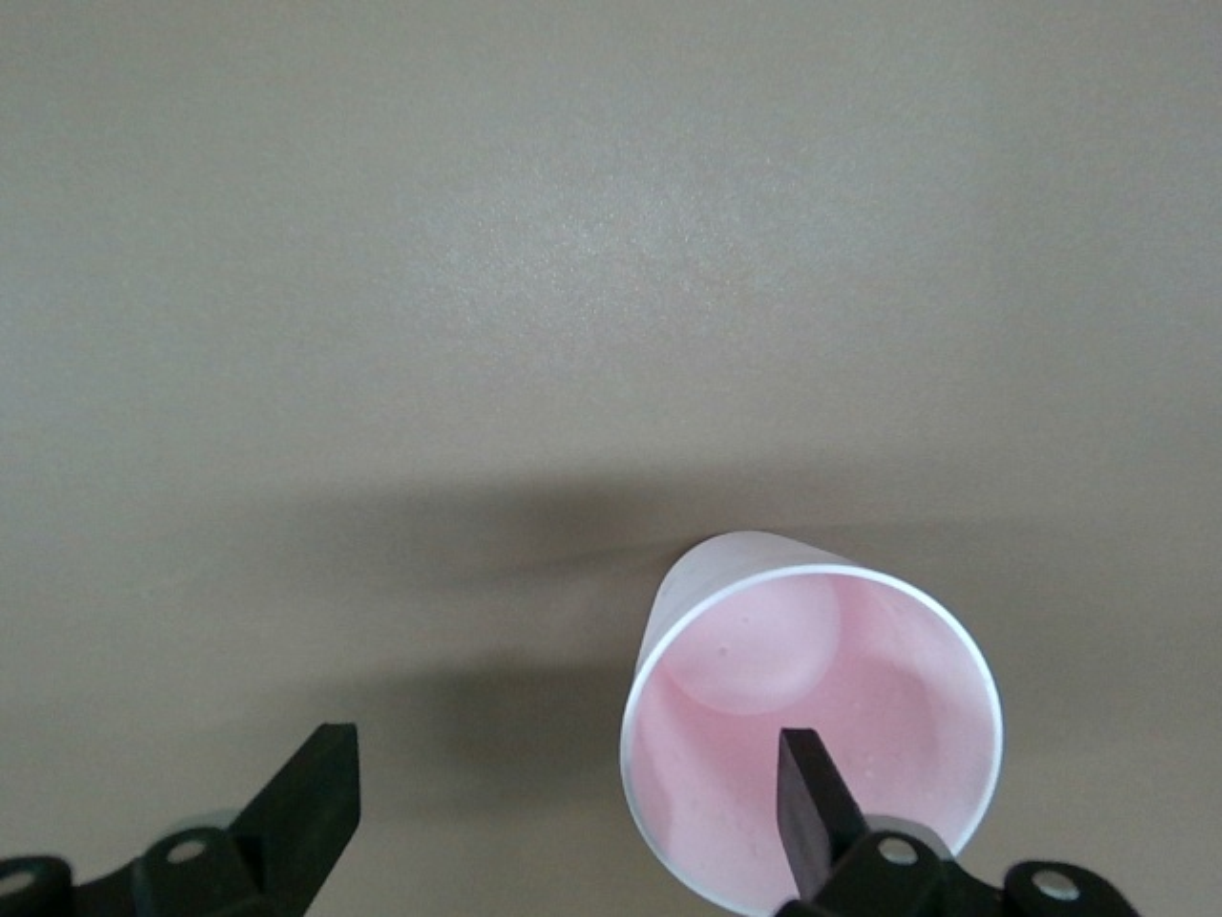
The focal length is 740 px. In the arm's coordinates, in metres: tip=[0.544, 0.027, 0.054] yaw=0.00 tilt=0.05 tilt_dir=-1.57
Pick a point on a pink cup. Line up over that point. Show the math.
Pink cup: at (774, 635)
Spot straight below the gripper: (583, 641)
Gap right in the picture ~ 0.058 m
Gap up in the picture ~ 0.002 m
Picture right, in the arm's axes = (cos(yaw), sin(yaw)) = (cos(0.00), sin(0.00)) = (1.000, 0.000)
Picture up, in the arm's axes = (-sin(yaw), cos(yaw)) = (0.000, 1.000)
Move = gap right * picture right + gap up * picture up = 0.058 * (1.000, 0.000) + 0.002 * (0.000, 1.000) = (0.058, 0.002) m
New position = tip + move = (0.544, 0.027) + (0.058, 0.002) = (0.602, 0.029) m
Distance to move = sqrt(0.058**2 + 0.002**2) = 0.058 m
Lined up before the move (within 0.02 m)? 0.058 >= 0.02, so no
